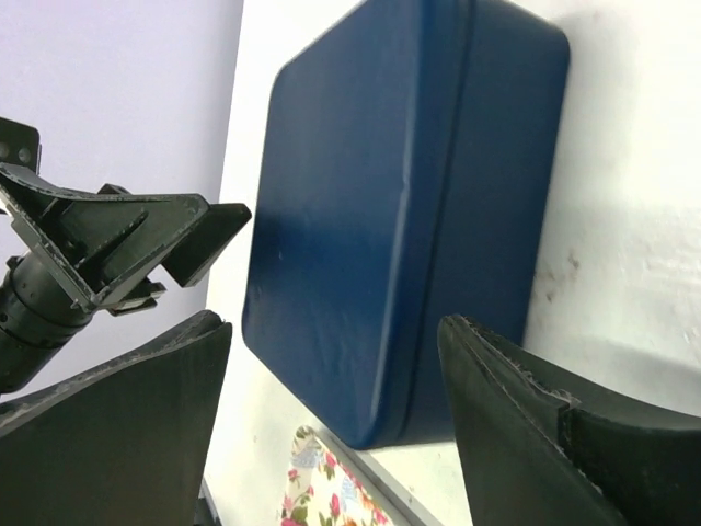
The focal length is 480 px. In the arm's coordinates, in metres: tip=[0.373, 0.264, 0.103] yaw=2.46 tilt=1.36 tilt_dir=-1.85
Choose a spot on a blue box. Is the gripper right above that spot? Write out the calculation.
Blue box: pixel (414, 115)
Where the gripper would land: (537, 334)
Gap right in the picture ≈ 0.013 m, after correcting for the viewing angle (in raw pixels, the point is left of the landing spot)
Gap up in the picture ≈ 0.073 m
Picture right, in the arm's axes = (cos(yaw), sin(yaw)) = (cos(2.46), sin(2.46)) = (-0.777, 0.630)
Picture up, in the arm's axes = (-sin(yaw), cos(yaw)) = (-0.630, -0.777)
Move = gap right × picture right + gap up × picture up = 0.013 × (-0.777, 0.630) + 0.073 × (-0.630, -0.777) = (-0.056, -0.049) m
Target = tip + move = (0.373, 0.264) + (-0.056, -0.049) = (0.317, 0.215) m
Length of the move = √((-0.056)² + (-0.049)²) = 0.074 m
Lined up (within 0.02 m)? 0.074 ≥ 0.02, so no
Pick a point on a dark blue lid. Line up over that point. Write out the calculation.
Dark blue lid: pixel (366, 92)
Where the gripper would land: (537, 334)
Gap right in the picture ≈ -0.015 m
Gap up in the picture ≈ 0.098 m
Picture right, in the arm's axes = (cos(yaw), sin(yaw)) = (cos(2.46), sin(2.46)) = (-0.777, 0.630)
Picture up, in the arm's axes = (-sin(yaw), cos(yaw)) = (-0.630, -0.777)
Move = gap right × picture right + gap up × picture up = -0.015 × (-0.777, 0.630) + 0.098 × (-0.630, -0.777) = (-0.050, -0.086) m
Target = tip + move = (0.373, 0.264) + (-0.050, -0.086) = (0.323, 0.178) m
Length of the move = √((-0.050)² + (-0.086)²) = 0.099 m
Lined up before the move (within 0.02 m)? 0.099 ≥ 0.02, so no
